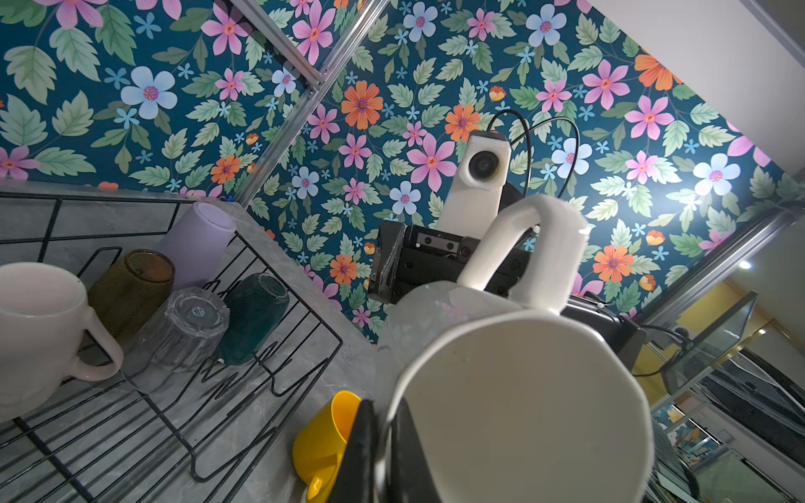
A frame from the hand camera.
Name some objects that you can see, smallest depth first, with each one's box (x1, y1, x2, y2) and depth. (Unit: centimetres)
- clear glass cup: [121, 287, 230, 394]; 29.8 cm
- brown glass cup: [88, 249, 175, 350]; 30.7 cm
- black wire dish rack: [0, 191, 343, 503]; 33.0 cm
- yellow mug: [292, 391, 361, 503]; 36.9 cm
- lavender cup: [155, 201, 236, 291]; 37.9 cm
- teal cup: [216, 273, 289, 366]; 38.1 cm

